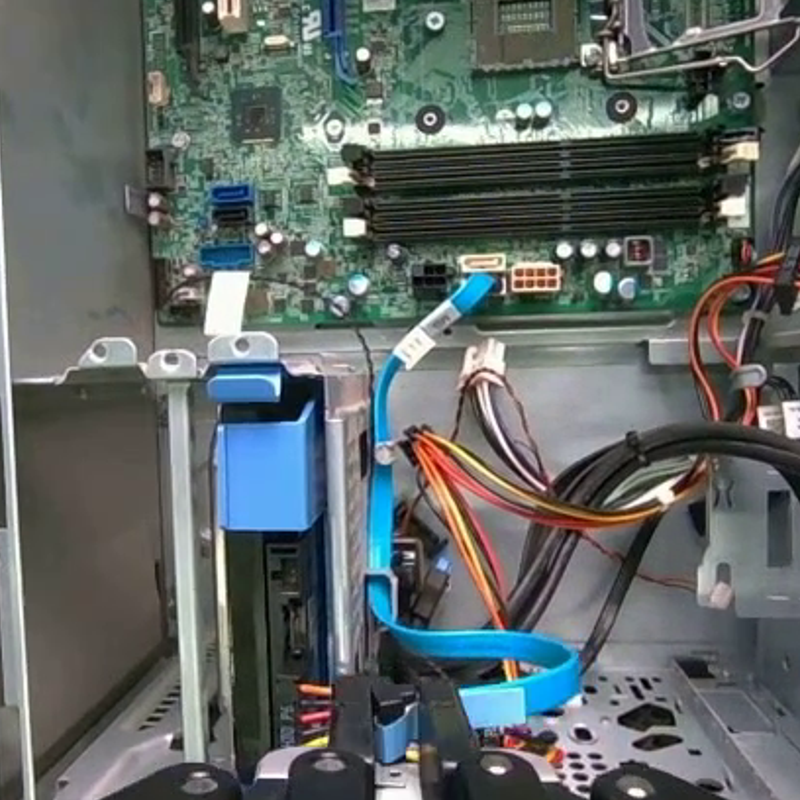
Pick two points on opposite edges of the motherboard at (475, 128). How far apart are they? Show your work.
Real size ≈ 24.4 cm
Endpoints: (150, 128), (753, 128)
Size in the image = 753 - 150 = 603 px
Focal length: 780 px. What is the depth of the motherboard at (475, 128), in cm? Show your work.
Distance = focal length · real size / size in the image = 780 · 24.4 / 603 = 31.6 cm
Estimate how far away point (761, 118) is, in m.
0.308
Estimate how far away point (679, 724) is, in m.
0.282
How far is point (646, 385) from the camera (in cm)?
32.5
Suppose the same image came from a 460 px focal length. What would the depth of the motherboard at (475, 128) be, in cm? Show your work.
Distance = focal length · real size / size in the image = 460 · 24.4 / 603 = 18.6 cm
